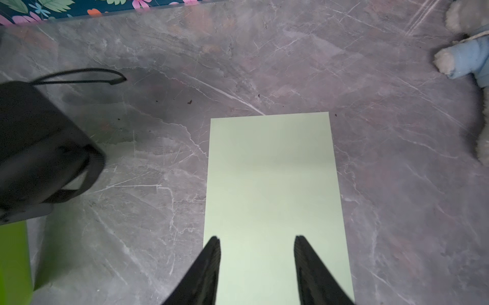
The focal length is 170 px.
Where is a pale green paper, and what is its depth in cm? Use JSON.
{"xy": [274, 189], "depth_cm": 27.1}
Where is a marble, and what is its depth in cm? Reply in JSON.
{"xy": [247, 57], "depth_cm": 34.3}
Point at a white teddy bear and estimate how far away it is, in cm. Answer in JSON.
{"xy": [450, 64], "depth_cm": 27.7}
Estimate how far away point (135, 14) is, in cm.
40.7
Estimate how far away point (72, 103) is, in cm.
35.2
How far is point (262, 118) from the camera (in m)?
0.305
